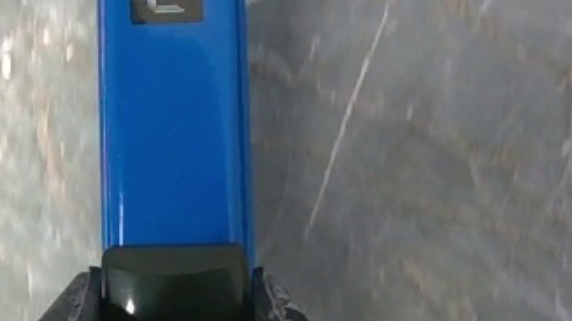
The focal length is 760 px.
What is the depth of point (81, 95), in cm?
18.1
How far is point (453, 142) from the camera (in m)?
0.174
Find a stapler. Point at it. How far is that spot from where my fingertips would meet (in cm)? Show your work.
Where the fingertips would meet: at (181, 289), depth ≈ 15.0 cm
Stapler: at (172, 44), depth ≈ 13.5 cm
Ahead = object depth - fingertip depth = 13.5 - 15.0 = -1.5 cm
Right of the fingertips ≈ -0.1 cm
Down from the fingertips ≈ -4.5 cm
Straight-line distance = sqrt(ahead^2 + right^2 + down^2) = sqrt((-1.5)^2 + (-0.1)^2 + (-4.5)^2) = 4.7 cm
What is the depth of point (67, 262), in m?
0.187
